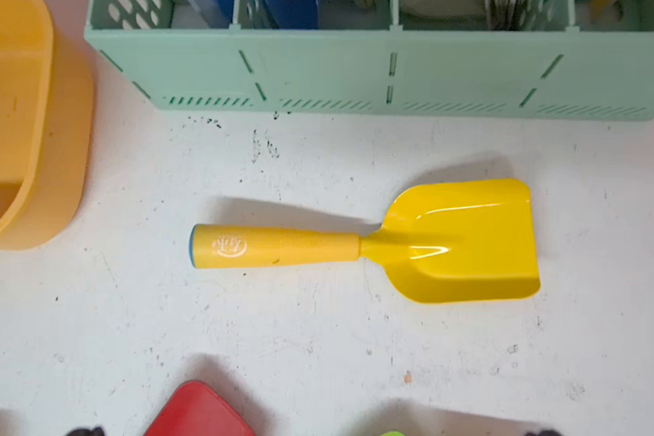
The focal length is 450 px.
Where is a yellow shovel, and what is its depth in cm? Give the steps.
Position in the image: (453, 244)
Opposite edges: (191, 256), (533, 237)
Size in the image = sqrt((533 - 191)**2 + (256 - 237)**2) = 343 px
True size ~ 20.7 cm
Distance from the camera = focal length * true size / size in the image = 450 * 20.7 / 343 = 27.2 cm
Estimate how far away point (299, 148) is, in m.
0.31
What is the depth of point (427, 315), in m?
0.28
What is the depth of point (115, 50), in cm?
25.3
